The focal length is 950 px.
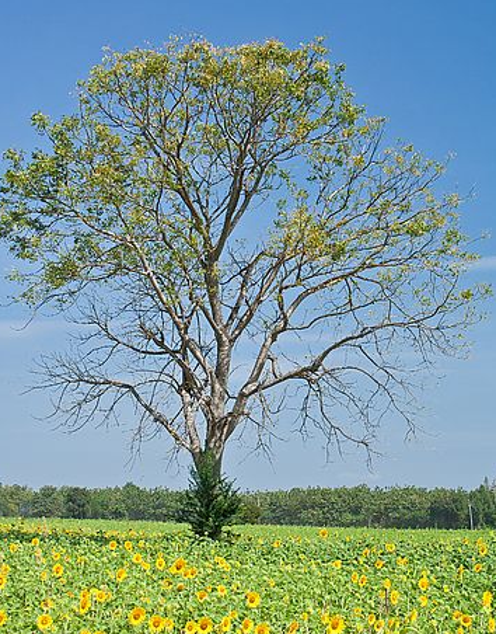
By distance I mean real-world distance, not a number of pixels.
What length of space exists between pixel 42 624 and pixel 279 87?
38.5 feet

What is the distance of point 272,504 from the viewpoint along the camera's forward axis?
89.3ft

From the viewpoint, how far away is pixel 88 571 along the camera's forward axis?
819cm

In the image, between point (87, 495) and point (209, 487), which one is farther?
point (87, 495)

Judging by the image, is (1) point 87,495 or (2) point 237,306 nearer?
(2) point 237,306

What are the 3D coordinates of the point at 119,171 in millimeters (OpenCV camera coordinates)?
(-2104, -2382, 15643)

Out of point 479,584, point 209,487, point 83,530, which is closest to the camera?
point 479,584

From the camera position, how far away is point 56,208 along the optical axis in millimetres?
15679

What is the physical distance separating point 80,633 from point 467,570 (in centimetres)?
562

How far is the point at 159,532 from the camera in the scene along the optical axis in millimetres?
16282

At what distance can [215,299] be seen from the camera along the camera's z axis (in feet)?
51.9

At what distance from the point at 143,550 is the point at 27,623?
16.1ft

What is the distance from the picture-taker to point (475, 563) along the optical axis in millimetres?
10100

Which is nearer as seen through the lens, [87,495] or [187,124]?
[187,124]

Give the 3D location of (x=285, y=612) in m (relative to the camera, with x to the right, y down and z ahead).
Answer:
(0.24, 1.90, 6.16)

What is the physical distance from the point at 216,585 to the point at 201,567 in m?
1.39

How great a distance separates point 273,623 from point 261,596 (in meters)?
0.86

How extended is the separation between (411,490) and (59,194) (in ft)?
47.4

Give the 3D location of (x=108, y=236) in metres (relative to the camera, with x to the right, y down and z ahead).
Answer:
(-2.28, -1.32, 15.63)

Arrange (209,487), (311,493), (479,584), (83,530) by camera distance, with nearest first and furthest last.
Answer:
(479,584)
(209,487)
(83,530)
(311,493)

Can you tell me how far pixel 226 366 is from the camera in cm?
1584

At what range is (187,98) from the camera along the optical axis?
620 inches

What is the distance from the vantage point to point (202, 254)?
1558cm
